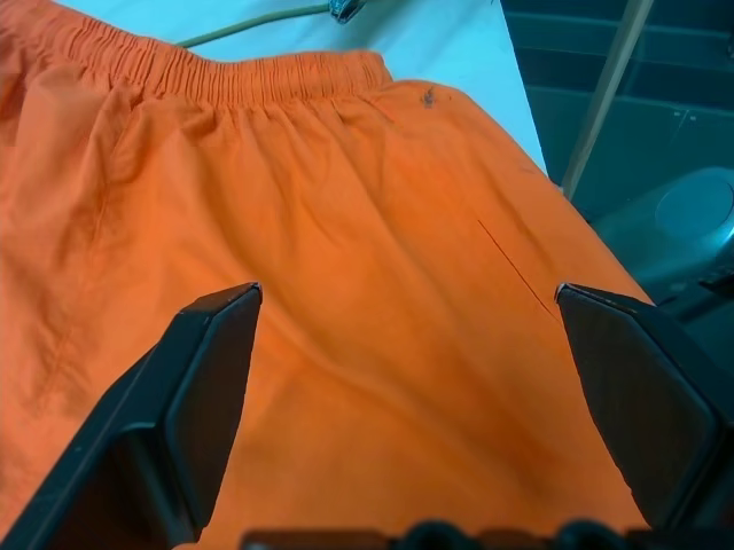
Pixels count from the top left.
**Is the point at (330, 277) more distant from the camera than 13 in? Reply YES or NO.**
NO.

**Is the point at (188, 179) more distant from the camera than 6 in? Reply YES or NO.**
YES.

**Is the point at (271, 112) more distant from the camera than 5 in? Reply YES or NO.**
YES.

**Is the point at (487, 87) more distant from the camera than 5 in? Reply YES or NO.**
YES.

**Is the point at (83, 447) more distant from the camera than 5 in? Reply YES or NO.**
NO.

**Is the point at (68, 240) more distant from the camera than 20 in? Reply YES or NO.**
NO.

